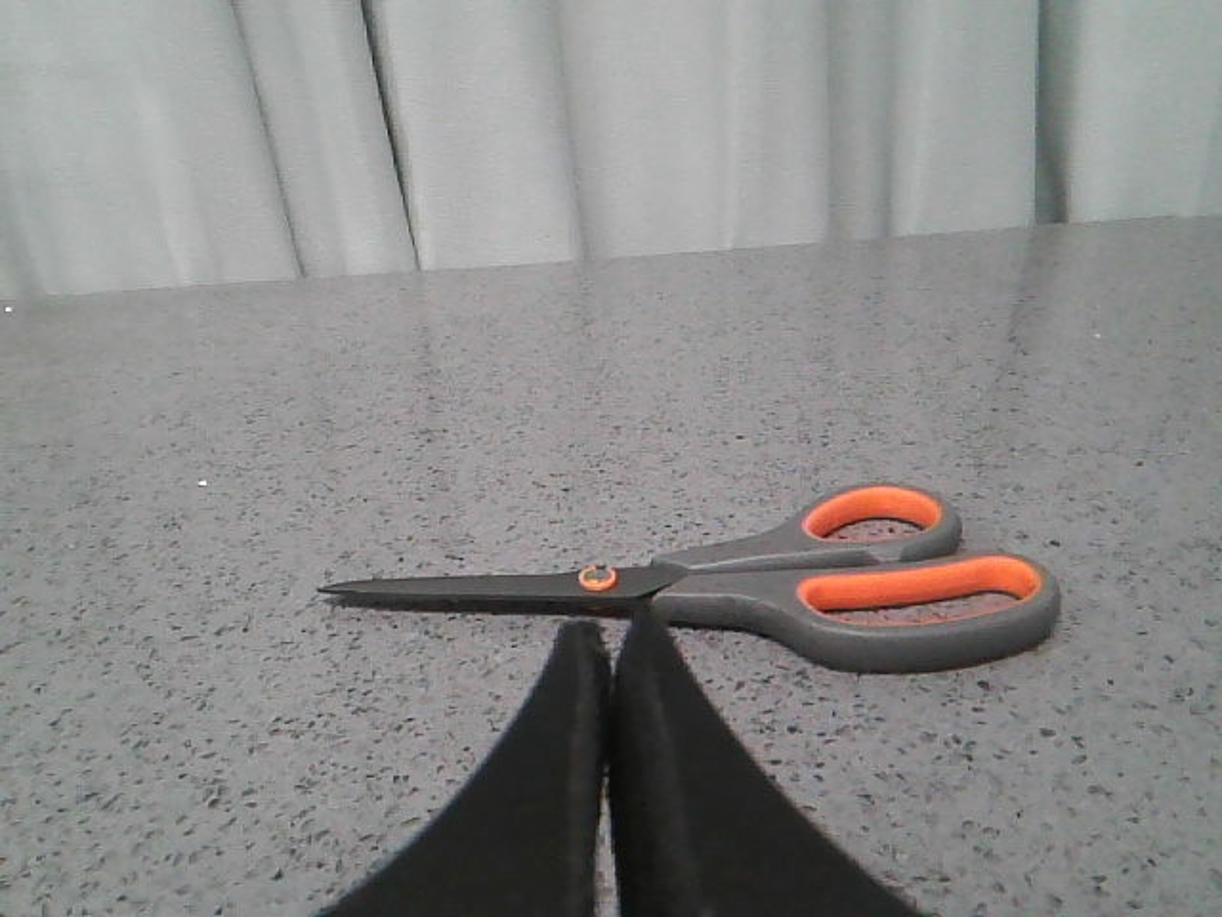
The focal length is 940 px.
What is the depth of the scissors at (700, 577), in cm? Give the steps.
Physical span ~ 17.5 cm
Endpoints: (417, 577), (1053, 577)
Span in the image = 1053 - 417 = 636 px
Distance = focal length * physical span / span in the image = 940 * 17.5 / 636 = 25.9 cm
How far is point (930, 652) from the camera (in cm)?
23.3
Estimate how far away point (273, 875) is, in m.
0.191
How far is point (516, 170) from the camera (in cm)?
57.3
